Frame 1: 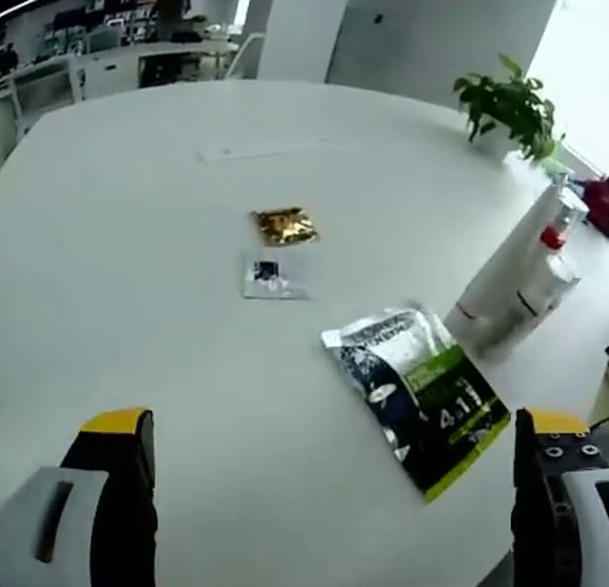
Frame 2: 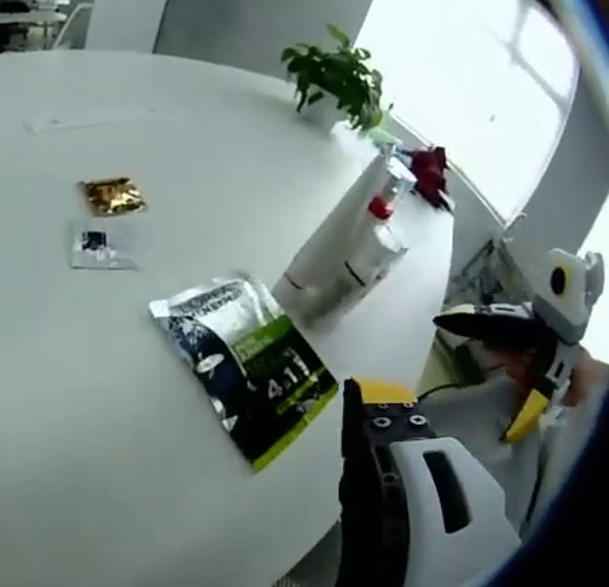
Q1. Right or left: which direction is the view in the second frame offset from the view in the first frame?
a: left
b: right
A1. b

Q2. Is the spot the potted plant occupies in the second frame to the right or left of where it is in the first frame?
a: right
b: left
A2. b

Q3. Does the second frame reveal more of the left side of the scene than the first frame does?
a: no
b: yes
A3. a

